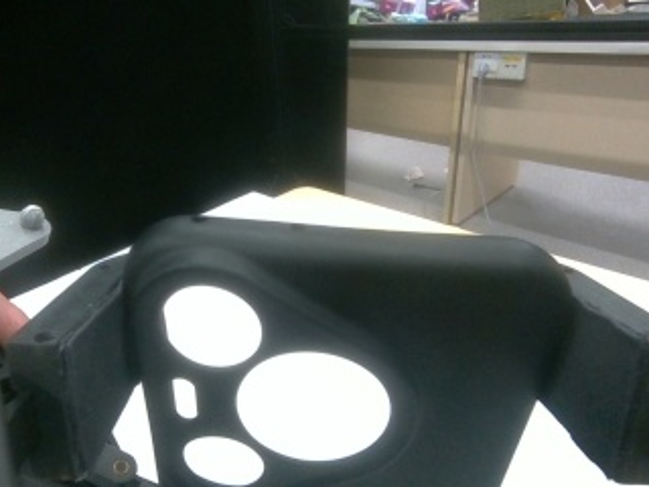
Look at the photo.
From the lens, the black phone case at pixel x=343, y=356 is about 3 in away.
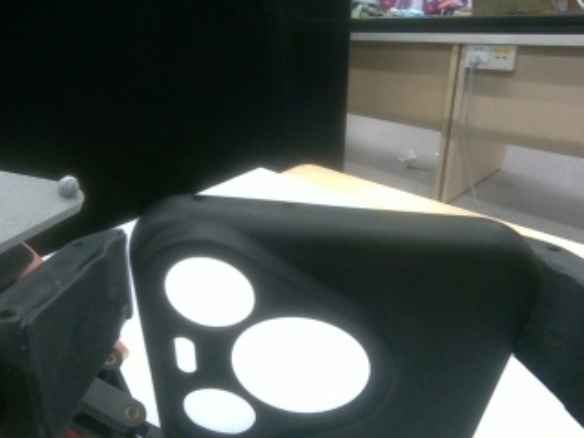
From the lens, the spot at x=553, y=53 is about 52 in away.
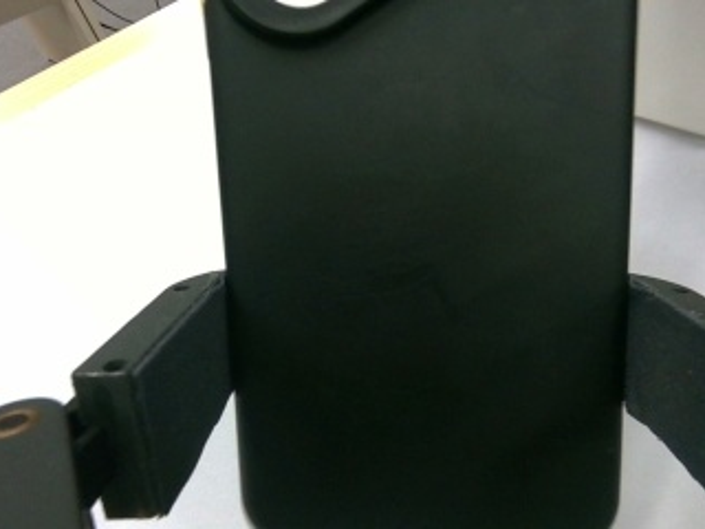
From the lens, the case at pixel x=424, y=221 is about 3 in away.
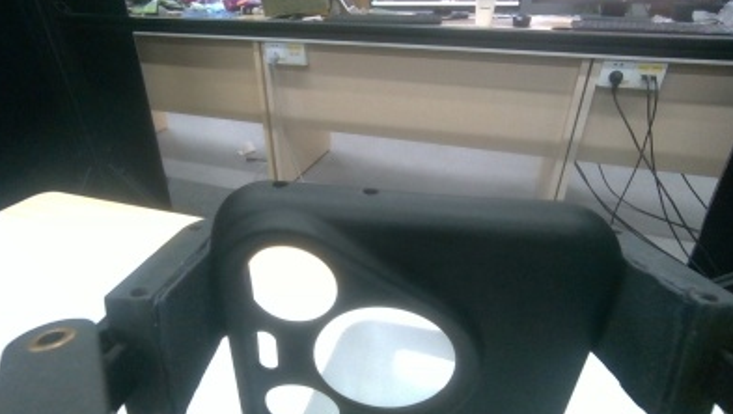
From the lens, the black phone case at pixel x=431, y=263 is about 3 in away.
